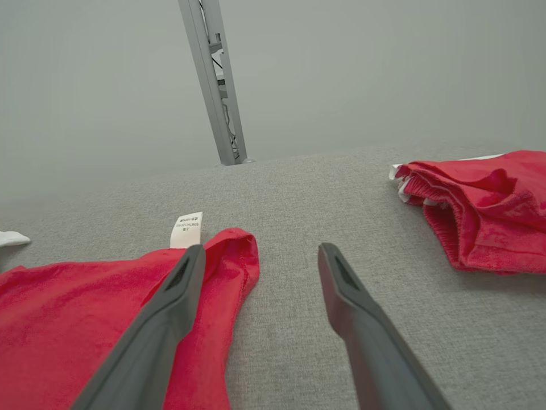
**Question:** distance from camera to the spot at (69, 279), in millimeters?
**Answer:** Around 206 mm.

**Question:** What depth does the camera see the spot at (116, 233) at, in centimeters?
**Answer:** That's 26.8 cm.

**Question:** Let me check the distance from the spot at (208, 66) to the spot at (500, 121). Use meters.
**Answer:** About 0.663 m.

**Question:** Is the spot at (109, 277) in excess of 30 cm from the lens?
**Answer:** No

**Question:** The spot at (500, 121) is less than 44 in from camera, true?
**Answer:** Yes

